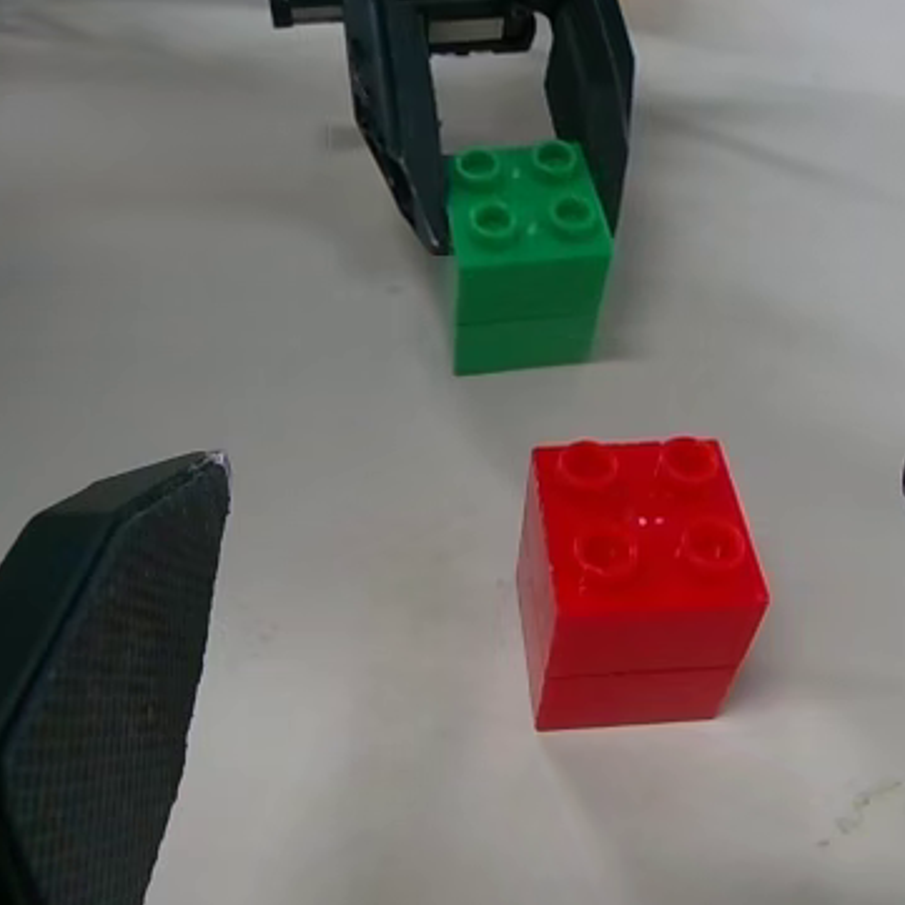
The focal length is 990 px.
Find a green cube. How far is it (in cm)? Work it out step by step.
Location: (530, 231)
Edges: (525, 148), (535, 316)
Apparent span = √((535 - 525)² + (316 - 148)²) = 168 px
Actual span ≈ 3.7 cm
Distance from the camera = focal length · actual span / apparent span = 990 · 3.7 / 168 = 21.8 cm
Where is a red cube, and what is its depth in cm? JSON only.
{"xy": [643, 587], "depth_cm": 14.0}
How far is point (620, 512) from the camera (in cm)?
14.7
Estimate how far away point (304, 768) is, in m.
0.16
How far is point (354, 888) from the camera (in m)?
0.15
